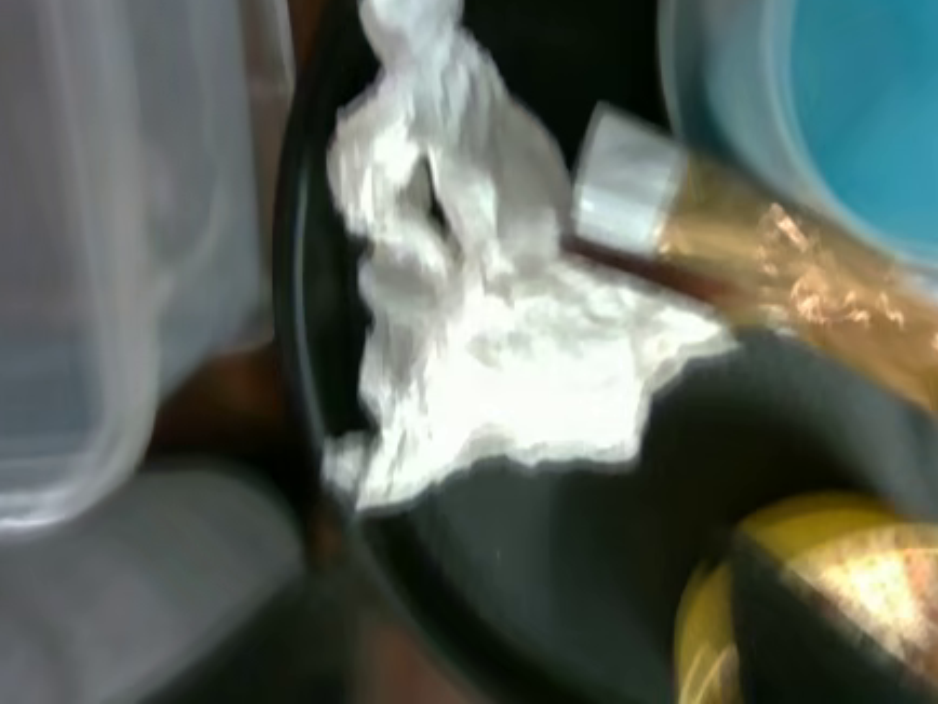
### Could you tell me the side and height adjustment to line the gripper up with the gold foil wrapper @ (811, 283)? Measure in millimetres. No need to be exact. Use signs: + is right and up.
63, 5

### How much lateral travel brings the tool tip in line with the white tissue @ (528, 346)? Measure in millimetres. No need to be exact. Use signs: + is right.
-6

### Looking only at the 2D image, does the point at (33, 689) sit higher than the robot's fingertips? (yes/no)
No.

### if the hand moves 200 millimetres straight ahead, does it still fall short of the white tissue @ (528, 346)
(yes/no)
No.

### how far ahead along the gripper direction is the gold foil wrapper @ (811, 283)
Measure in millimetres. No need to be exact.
84

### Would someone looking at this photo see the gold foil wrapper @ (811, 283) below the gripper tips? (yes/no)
No.

